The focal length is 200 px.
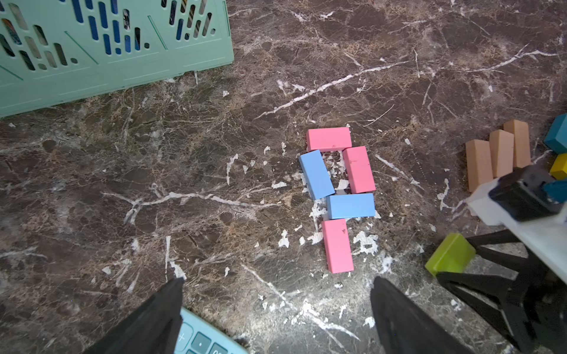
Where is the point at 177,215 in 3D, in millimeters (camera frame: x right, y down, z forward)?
(-129, 47, 256)

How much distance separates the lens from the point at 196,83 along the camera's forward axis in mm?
293

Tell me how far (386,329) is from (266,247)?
0.606 ft

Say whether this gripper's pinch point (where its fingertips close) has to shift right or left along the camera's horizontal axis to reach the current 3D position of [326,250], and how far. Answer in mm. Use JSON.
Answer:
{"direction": "right", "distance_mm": 63}

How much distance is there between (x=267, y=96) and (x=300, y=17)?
149 mm

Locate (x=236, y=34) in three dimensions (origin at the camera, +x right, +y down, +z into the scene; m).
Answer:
(-0.065, -0.213, 0.316)

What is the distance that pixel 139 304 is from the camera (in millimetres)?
234

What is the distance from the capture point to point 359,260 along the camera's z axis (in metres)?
0.26

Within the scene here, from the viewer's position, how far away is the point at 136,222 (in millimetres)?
251

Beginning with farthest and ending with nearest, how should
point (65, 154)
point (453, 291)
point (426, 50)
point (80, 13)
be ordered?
point (426, 50)
point (65, 154)
point (453, 291)
point (80, 13)

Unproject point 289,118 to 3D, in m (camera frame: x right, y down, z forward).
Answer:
(0.018, -0.081, 0.295)

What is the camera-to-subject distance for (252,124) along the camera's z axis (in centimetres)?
28.9

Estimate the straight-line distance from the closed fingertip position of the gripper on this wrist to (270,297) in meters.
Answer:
0.18

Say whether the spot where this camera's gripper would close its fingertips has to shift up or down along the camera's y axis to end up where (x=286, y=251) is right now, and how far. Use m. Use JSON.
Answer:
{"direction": "down", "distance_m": 0.041}

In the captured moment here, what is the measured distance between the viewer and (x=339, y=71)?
31.8 cm

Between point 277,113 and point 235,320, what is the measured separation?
26.2 cm

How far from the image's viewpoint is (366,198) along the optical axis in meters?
0.26

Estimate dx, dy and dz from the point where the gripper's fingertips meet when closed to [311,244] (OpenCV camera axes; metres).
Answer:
(0.045, 0.033, 0.167)

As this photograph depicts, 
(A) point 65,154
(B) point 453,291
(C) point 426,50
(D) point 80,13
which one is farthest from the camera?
(C) point 426,50

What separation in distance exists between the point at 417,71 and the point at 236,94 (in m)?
0.30

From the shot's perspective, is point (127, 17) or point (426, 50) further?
point (426, 50)

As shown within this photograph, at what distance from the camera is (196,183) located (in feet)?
0.87

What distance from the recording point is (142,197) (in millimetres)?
257

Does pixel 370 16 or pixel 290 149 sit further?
pixel 370 16

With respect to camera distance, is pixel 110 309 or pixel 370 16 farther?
pixel 370 16

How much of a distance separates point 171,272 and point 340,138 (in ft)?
0.90

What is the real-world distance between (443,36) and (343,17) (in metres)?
0.18
